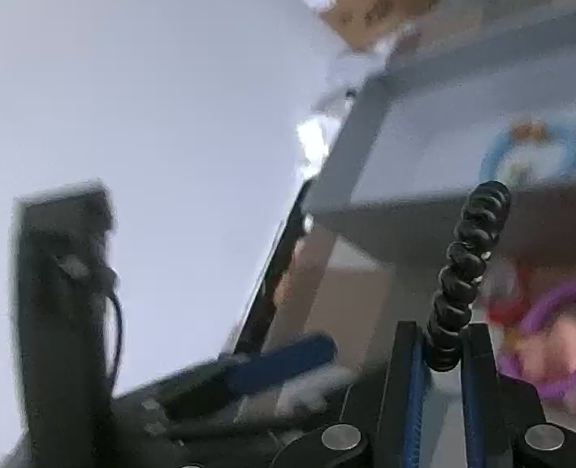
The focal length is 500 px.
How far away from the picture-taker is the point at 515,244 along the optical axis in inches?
7.31

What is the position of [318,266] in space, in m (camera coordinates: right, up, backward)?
(0.020, -0.021, -0.332)

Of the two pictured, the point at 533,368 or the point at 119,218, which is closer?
the point at 533,368

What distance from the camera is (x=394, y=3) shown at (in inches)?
41.70

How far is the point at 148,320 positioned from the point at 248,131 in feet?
1.551

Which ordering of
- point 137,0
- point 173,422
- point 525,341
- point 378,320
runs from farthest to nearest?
point 137,0 > point 378,320 > point 173,422 > point 525,341

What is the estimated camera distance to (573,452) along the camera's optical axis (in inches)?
2.55

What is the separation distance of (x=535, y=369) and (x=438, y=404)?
63 mm

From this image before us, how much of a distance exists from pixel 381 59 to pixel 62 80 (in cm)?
71.6

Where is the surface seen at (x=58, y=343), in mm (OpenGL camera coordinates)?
(-71, -32, -138)

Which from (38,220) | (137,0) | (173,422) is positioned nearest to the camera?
(38,220)

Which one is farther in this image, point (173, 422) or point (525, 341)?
point (173, 422)

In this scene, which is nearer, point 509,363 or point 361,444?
point 361,444

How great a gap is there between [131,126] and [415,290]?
890mm

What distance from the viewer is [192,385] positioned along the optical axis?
0.731 ft

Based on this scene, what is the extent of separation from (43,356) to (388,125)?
226 millimetres

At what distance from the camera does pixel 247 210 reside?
1.144 m

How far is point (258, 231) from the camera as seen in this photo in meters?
1.157

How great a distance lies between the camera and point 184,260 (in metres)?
1.069

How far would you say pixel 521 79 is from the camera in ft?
0.729

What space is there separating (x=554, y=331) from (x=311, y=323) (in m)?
0.178

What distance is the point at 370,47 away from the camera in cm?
115.5

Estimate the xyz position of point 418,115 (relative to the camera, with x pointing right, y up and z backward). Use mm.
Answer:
(77, 72, -289)
